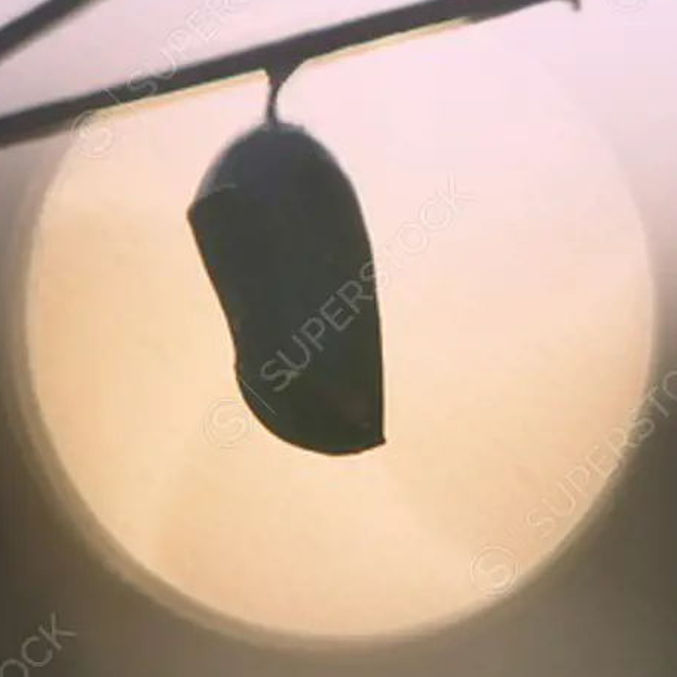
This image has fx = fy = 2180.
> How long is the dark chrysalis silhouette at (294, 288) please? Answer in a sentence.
I'd say 27 millimetres.
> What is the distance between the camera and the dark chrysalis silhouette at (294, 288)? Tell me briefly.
Roughly 163 millimetres.
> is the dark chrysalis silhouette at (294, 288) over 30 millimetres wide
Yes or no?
No.
